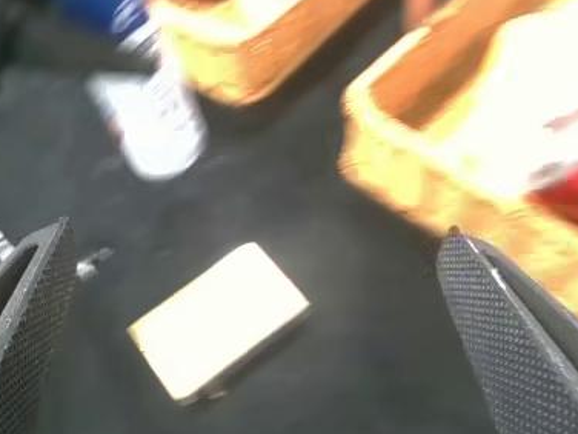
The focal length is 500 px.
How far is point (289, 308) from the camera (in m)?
0.320
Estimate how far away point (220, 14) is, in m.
0.484
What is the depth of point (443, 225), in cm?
33.2
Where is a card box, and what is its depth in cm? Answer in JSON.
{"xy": [222, 317], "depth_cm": 32.5}
